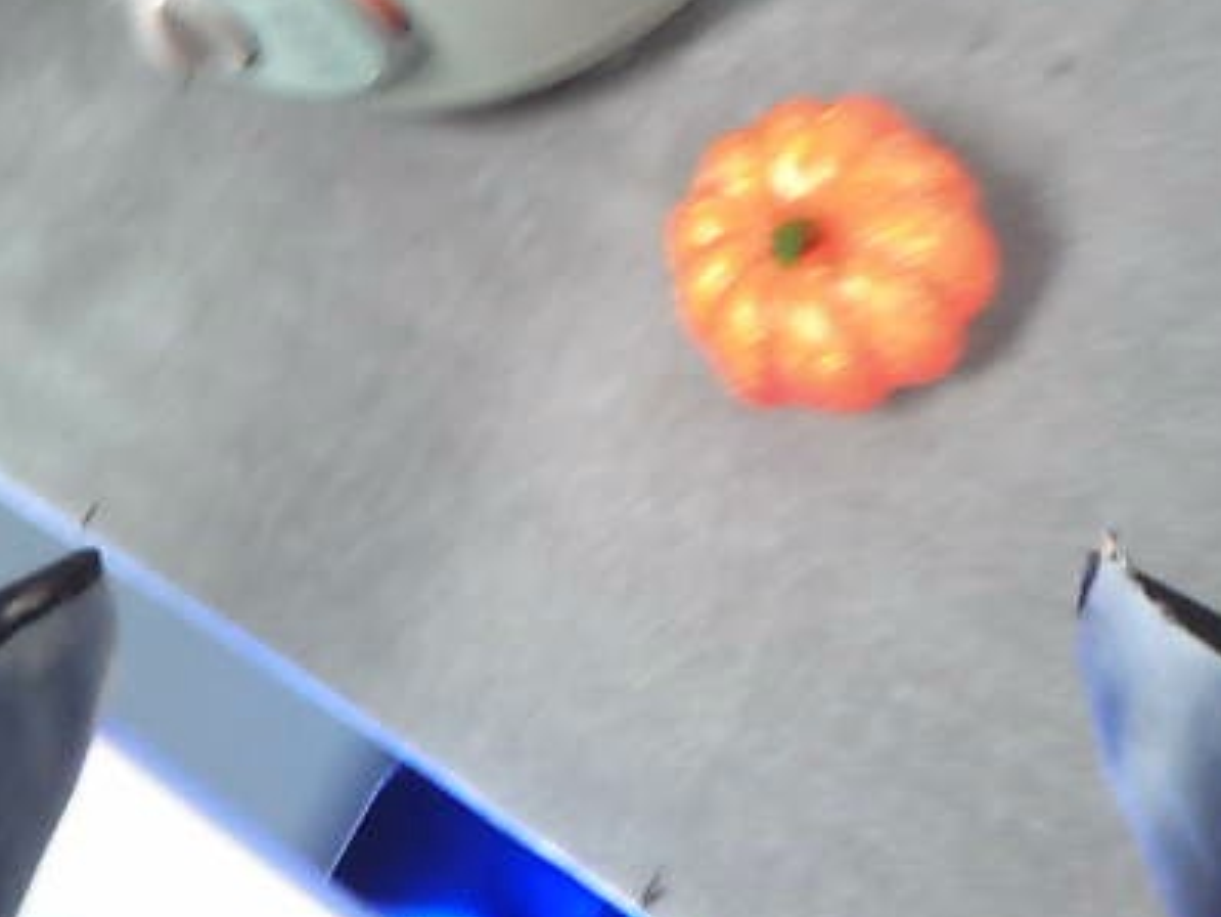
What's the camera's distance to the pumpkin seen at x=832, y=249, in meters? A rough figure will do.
Around 0.34 meters
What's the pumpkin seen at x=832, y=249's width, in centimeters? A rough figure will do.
Around 8 centimeters
